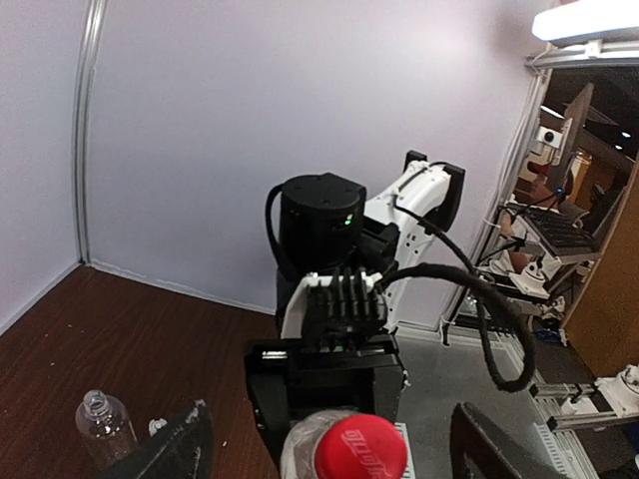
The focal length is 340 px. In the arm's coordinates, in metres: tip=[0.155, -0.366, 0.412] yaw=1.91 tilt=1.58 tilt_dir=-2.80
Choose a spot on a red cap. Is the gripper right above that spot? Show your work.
Red cap: at (362, 448)
Where the gripper would land: (325, 440)
Error right in the image ≈ 0.013 m
Error up in the image ≈ -0.002 m
Image right, in the arm's axes = (cos(yaw), sin(yaw)) = (cos(1.91), sin(1.91)) = (-0.333, 0.943)
Image up, in the arm's axes = (-sin(yaw), cos(yaw)) = (-0.943, -0.333)
Move = error right × image right + error up × image up = 0.013 × (-0.333, 0.943) + (-0.002) × (-0.943, -0.333) = (-0.002, 0.013) m
Target = tip + move = (0.155, -0.366) + (-0.002, 0.013) = (0.153, -0.353) m
Length of the move = √((-0.002)² + 0.013²) = 0.013 m
Lined up (within 0.02 m)? 0.013 < 0.02, so yes
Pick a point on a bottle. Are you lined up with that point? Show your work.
Bottle: at (103, 421)
Where the gripper would land: (325, 440)
Error right in the image ≈ -0.203 m
Error up in the image ≈ 0.113 m
Image right, in the arm's axes = (cos(yaw), sin(yaw)) = (cos(1.91), sin(1.91)) = (-0.333, 0.943)
Image up, in the arm's axes = (-sin(yaw), cos(yaw)) = (-0.943, -0.333)
Move = error right × image right + error up × image up = -0.203 × (-0.333, 0.943) + 0.113 × (-0.943, -0.333) = (-0.039, -0.229) m
Target = tip + move = (0.155, -0.366) + (-0.039, -0.229) = (0.116, -0.595) m
Length of the move = √((-0.039)² + (-0.229)²) = 0.232 m
Lined up (within 0.02 m)? 0.232 ≥ 0.02, so no
